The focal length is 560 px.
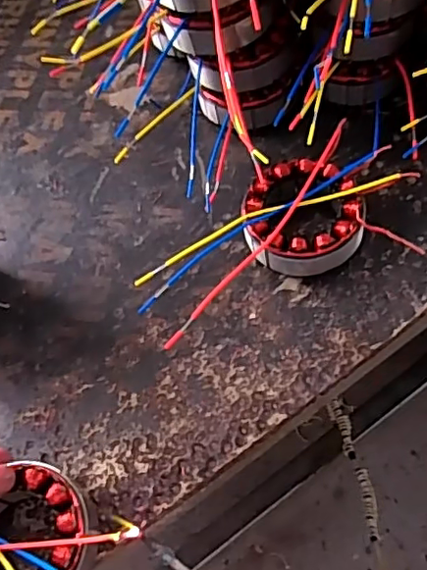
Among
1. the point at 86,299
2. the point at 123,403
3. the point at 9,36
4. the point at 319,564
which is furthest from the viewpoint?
the point at 319,564

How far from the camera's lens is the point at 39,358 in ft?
1.363

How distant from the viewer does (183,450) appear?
1.199 feet

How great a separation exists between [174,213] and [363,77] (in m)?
0.188

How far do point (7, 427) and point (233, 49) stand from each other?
316 millimetres

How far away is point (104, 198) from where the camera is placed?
0.479 m

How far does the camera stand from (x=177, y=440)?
0.370 m

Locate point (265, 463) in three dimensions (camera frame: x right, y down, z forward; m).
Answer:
(0.083, 0.283, 0.881)

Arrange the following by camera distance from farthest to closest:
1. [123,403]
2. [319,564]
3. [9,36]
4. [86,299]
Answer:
[319,564]
[9,36]
[86,299]
[123,403]

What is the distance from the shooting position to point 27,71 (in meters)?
0.572

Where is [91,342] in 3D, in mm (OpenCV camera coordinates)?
(-88, 43, 415)

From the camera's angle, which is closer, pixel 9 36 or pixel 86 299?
pixel 86 299

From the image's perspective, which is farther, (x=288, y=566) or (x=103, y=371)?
(x=288, y=566)

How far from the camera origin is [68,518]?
0.320 m

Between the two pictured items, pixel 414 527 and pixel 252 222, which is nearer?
pixel 252 222

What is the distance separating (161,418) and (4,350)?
0.431 feet

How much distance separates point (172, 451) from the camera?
366mm

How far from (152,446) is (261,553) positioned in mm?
556

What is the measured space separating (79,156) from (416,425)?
656 mm

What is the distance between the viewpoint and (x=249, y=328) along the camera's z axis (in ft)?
1.317

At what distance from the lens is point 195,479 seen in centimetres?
35.5

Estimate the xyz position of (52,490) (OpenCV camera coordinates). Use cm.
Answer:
(-9.3, 11.9, 33.0)

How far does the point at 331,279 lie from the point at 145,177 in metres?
0.183
